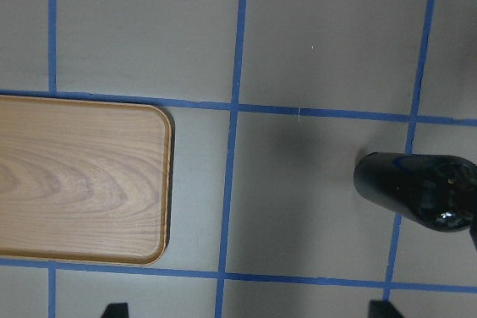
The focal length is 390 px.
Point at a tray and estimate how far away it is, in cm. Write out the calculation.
Pixel: (52, 178)
Edges: (49, 258), (59, 100)
Apparent size = sqrt((59 - 49)^2 + (258 - 100)^2) = 158 px
True size: about 22.1 cm
Distance = focal length * true size / apparent size = 390 * 22.1 / 158 = 54.6 cm
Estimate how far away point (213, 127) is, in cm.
52.7
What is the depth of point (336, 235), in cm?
55.2
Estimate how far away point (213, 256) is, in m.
0.56
